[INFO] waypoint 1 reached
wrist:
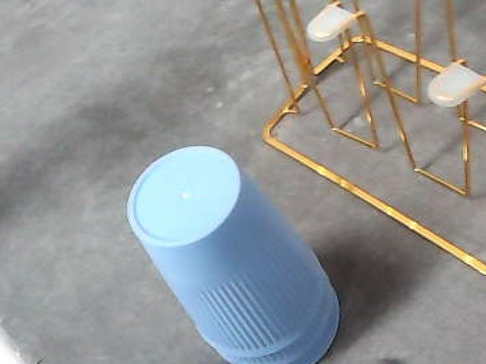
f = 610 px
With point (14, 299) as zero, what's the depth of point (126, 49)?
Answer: About 14.5 cm.
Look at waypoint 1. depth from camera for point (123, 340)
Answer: About 43.1 cm.
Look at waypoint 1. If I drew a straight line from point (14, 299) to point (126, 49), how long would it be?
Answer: About 27.2 cm.
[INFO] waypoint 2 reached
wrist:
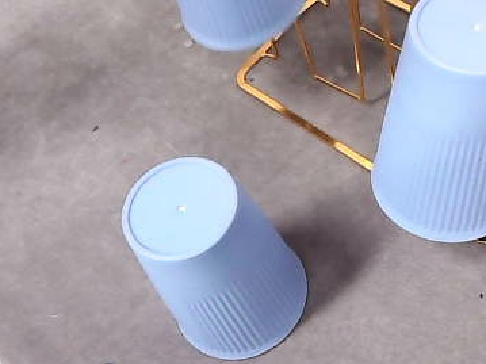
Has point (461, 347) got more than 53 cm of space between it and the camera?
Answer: No.
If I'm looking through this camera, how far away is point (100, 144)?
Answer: About 46.8 cm.
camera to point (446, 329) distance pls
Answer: About 32.7 cm.
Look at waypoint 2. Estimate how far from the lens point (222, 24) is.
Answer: About 36.6 cm.
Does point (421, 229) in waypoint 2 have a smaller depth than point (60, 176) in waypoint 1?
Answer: Yes.
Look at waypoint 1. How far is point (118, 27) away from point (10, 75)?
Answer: About 12.3 cm.
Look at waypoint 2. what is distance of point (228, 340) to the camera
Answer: About 33.3 cm.
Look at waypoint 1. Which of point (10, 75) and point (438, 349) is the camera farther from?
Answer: Point (10, 75).
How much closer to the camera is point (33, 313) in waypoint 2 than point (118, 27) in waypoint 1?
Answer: 25.5 cm.
